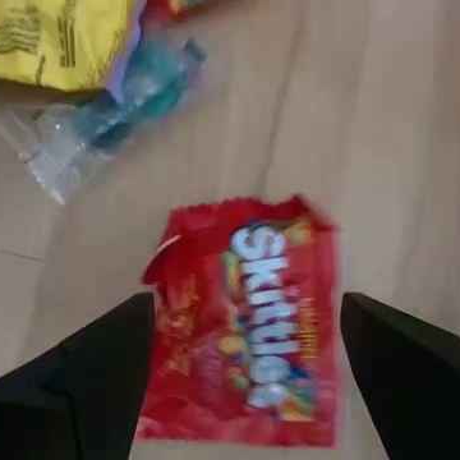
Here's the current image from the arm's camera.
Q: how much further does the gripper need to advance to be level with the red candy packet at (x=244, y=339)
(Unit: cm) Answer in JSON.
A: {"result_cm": 0.8}
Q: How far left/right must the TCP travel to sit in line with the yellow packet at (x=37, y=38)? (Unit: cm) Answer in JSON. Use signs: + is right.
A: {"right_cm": -6.4}
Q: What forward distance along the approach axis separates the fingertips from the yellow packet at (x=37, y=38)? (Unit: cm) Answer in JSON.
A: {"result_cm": 4.4}
